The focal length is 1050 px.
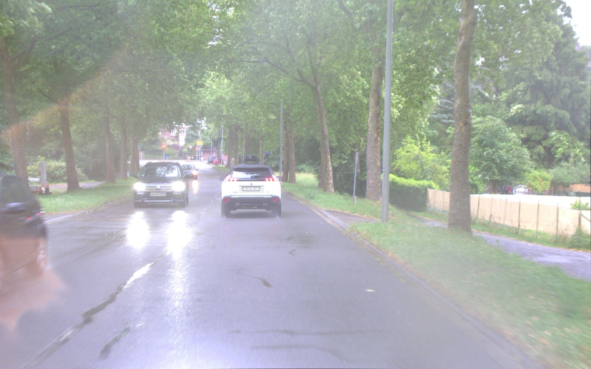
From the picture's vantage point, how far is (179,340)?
9.11m

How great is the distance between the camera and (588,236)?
35.0 m

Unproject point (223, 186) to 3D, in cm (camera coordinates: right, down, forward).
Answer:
(-197, 16, 2989)

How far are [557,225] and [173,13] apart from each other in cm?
1719

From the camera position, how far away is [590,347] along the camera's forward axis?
8260 mm

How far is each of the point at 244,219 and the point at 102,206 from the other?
8.13 m

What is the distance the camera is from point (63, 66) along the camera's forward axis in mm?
48473

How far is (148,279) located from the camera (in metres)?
14.1

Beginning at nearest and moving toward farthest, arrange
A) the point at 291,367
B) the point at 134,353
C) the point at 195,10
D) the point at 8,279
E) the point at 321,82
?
the point at 291,367 < the point at 134,353 < the point at 8,279 < the point at 195,10 < the point at 321,82

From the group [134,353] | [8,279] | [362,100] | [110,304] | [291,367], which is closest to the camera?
[291,367]

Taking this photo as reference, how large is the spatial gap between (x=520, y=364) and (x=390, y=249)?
10.3 meters

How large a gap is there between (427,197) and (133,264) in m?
48.2

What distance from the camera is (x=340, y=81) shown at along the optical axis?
49.2 m

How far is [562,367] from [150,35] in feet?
129

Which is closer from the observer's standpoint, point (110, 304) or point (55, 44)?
point (110, 304)

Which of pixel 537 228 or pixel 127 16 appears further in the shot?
pixel 537 228

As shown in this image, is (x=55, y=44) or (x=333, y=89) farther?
(x=333, y=89)

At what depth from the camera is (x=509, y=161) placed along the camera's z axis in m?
71.5

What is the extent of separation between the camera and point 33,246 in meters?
12.6

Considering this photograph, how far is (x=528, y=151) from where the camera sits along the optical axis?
72732mm

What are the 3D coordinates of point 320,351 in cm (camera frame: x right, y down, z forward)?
(22, 140, 869)

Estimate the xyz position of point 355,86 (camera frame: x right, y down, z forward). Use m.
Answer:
(2.90, -4.37, 48.95)

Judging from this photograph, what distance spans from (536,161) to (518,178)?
5.63ft
